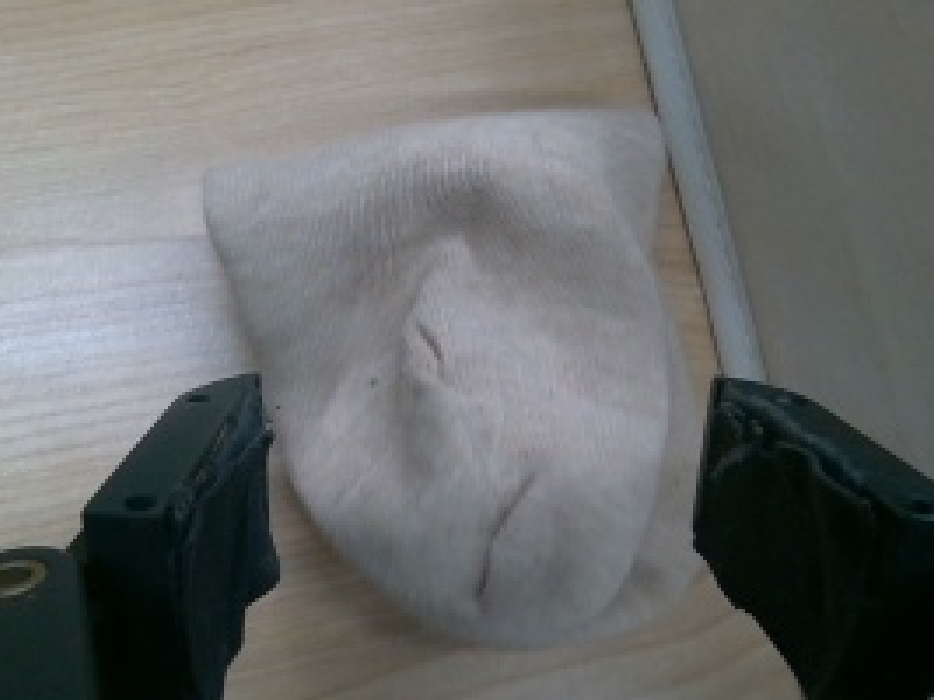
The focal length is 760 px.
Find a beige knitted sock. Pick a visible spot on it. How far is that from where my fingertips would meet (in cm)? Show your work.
Where the fingertips would meet: at (474, 470), depth ≈ 11.4 cm
Beige knitted sock: at (439, 250), depth ≈ 11.9 cm
Ahead = object depth - fingertip depth = 11.9 - 11.4 = 0.5 cm
Right of the fingertips ≈ -0.5 cm
Down from the fingertips ≈ -3.4 cm
Total distance = √(ahead² + right² + down²) = √(0.5² + (-0.5)² + (-3.4)²) = 3.5 cm
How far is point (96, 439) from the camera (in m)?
0.141
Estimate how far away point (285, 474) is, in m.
0.147
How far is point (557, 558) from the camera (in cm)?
12.5
